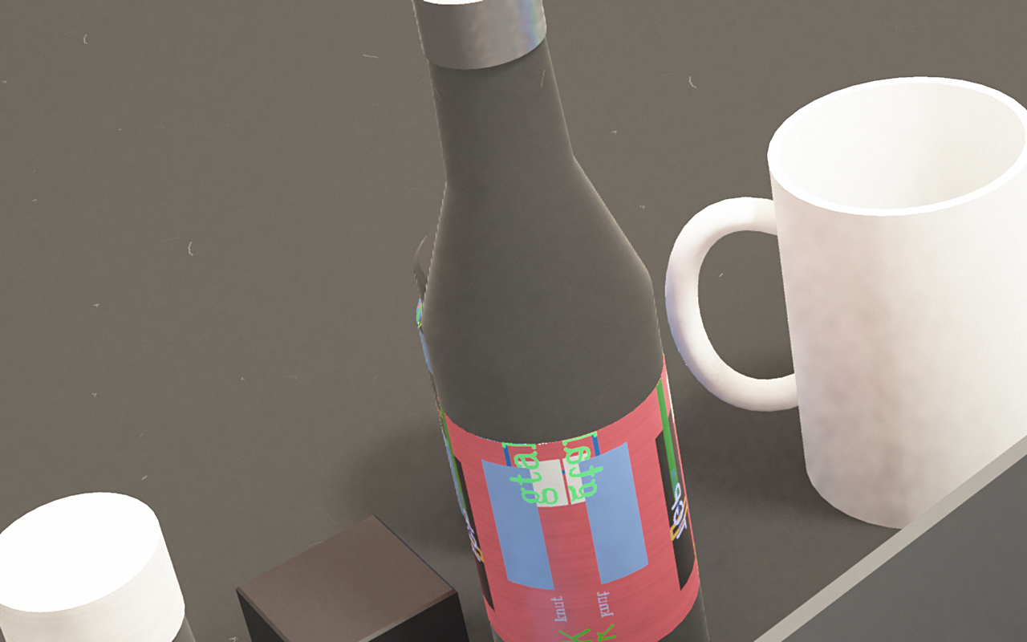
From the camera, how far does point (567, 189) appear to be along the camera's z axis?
56.1 centimetres

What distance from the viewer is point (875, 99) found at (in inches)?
27.67

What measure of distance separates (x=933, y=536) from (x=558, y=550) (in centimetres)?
11.3

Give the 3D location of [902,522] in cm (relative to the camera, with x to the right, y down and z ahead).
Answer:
(11.8, 6.1, 70.3)

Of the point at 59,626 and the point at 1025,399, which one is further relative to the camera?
the point at 1025,399

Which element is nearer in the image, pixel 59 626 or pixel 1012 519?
pixel 59 626

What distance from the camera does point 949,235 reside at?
0.644m

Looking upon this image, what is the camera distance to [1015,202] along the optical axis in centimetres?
65.1

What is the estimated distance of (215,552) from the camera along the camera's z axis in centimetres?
75.2

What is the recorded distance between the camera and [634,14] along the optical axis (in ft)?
3.339

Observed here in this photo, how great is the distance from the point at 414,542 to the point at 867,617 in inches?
9.80

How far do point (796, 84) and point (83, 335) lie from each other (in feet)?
0.996

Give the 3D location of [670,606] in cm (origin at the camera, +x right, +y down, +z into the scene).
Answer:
(4.2, 7.7, 62.1)

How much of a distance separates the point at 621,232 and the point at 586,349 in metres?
0.034

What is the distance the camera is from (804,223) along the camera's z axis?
2.164ft

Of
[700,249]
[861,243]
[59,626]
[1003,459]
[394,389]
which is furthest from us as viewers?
[394,389]

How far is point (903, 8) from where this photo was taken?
98.0cm
